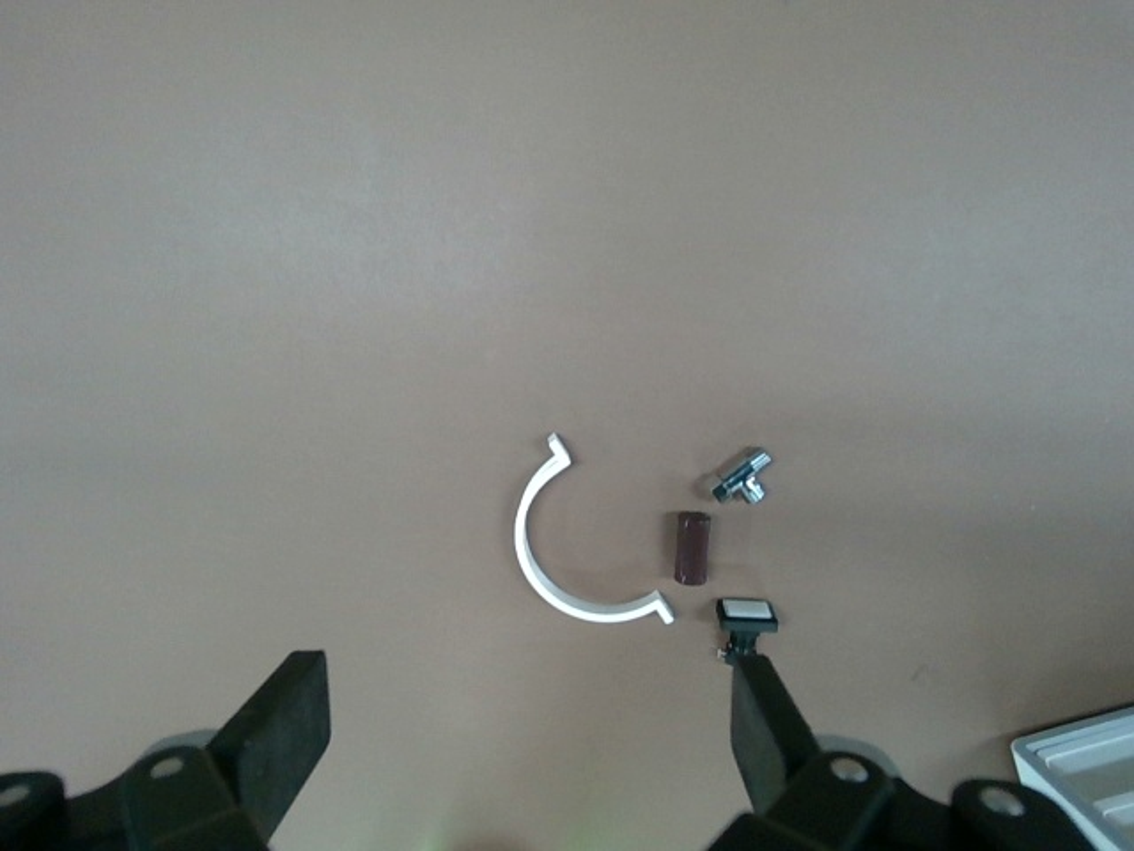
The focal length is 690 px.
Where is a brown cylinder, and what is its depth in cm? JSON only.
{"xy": [691, 566], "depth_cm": 60.6}
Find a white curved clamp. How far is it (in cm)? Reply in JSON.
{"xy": [569, 603], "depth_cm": 62.5}
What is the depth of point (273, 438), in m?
0.62
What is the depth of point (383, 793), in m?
0.68
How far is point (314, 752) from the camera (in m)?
0.14
